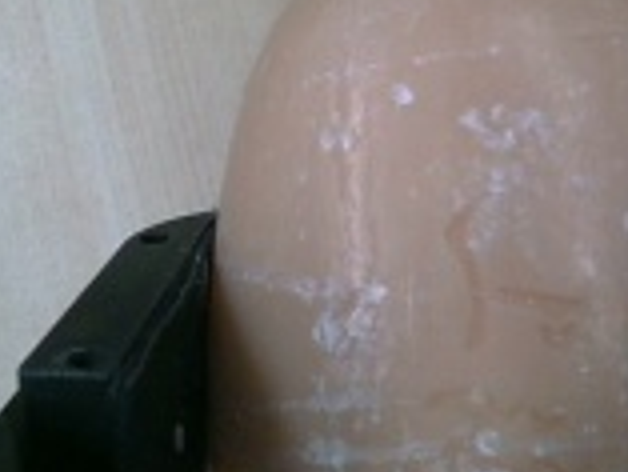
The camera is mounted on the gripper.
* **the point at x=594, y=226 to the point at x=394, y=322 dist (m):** 0.017
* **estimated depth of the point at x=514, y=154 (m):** 0.067
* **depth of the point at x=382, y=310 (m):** 0.070
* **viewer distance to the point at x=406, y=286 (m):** 0.069
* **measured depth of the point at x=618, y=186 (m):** 0.067
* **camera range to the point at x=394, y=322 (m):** 0.069
